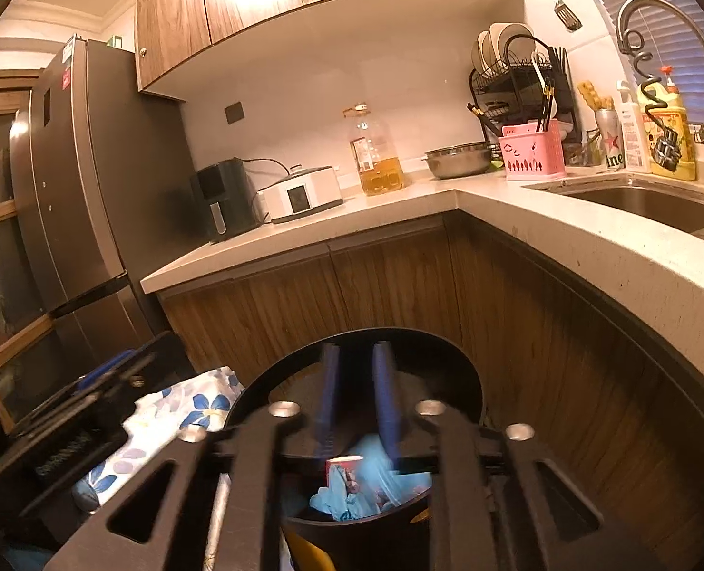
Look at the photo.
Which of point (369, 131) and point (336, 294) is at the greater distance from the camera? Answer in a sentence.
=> The more distant is point (369, 131).
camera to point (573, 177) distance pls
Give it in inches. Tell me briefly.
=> Close to 19.4 inches.
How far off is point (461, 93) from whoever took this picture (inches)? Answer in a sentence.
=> It's 39.9 inches away.
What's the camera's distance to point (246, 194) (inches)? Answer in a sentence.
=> I'd estimate 43.0 inches.
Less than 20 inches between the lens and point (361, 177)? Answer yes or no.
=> no
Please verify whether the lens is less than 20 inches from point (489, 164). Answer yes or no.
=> no
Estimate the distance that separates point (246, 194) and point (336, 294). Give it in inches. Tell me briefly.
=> Roughly 24.7 inches in a straight line.
